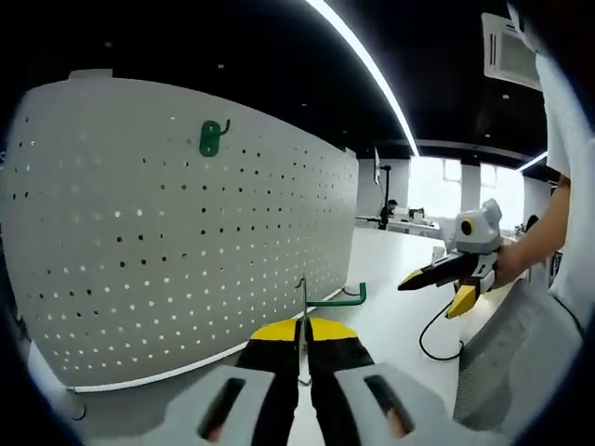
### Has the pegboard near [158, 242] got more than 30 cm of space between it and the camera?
no

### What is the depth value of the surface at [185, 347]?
20.0 cm

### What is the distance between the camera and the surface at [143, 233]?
15.6 cm

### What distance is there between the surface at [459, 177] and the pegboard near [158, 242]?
607.0 cm

